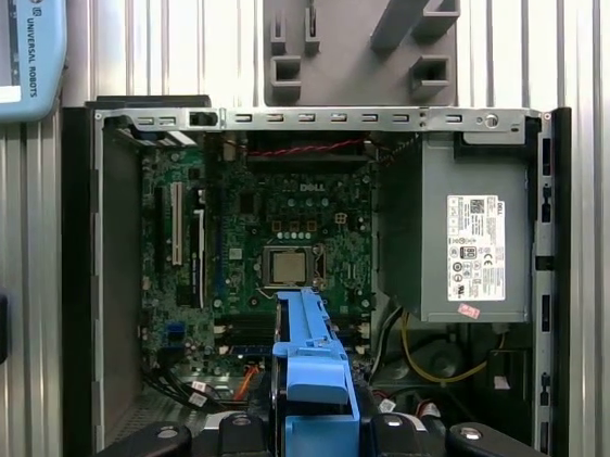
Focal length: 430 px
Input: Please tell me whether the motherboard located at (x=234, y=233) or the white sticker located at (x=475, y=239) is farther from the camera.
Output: motherboard
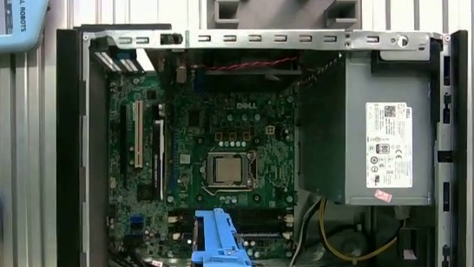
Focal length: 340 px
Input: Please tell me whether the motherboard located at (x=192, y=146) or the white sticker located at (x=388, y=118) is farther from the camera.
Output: motherboard
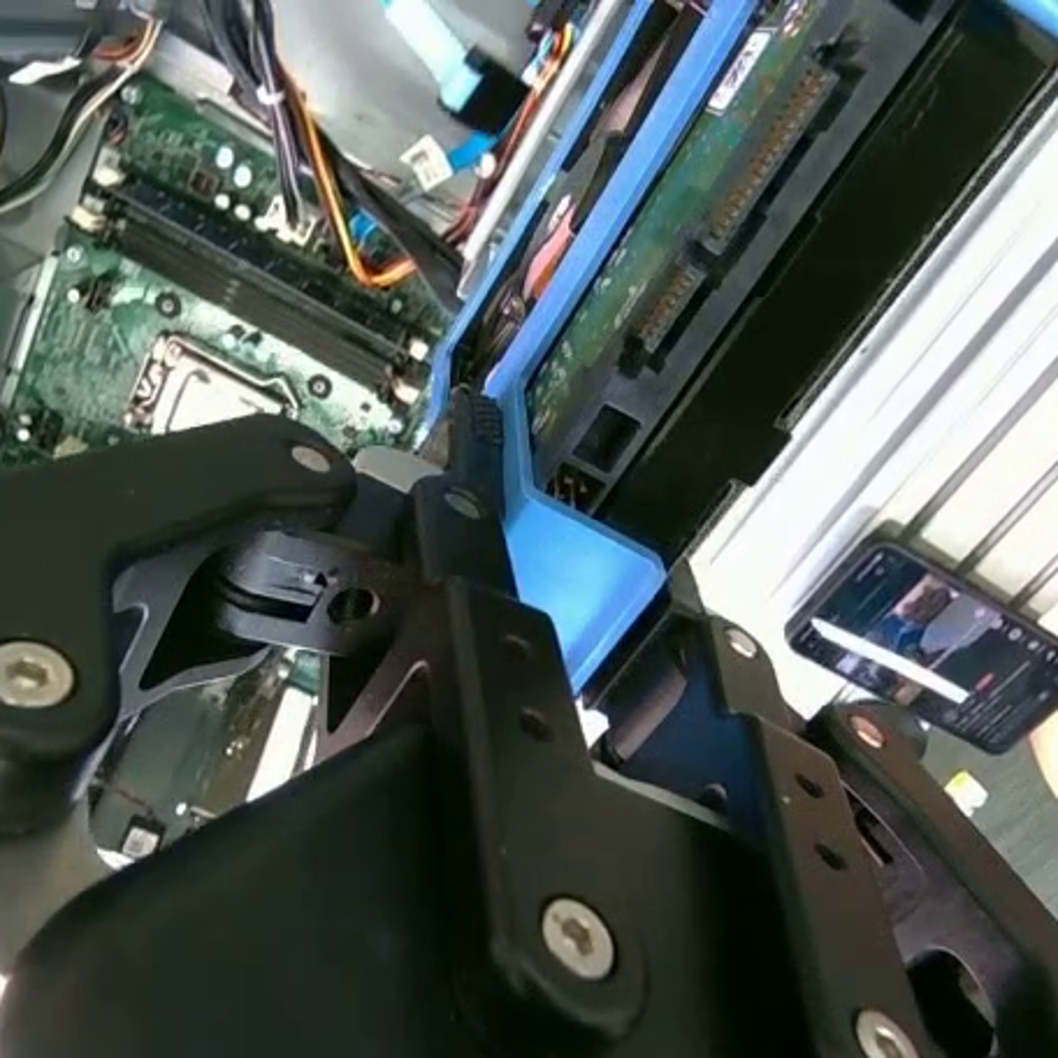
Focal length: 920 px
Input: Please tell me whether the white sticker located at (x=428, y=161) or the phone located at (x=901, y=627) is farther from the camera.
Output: phone
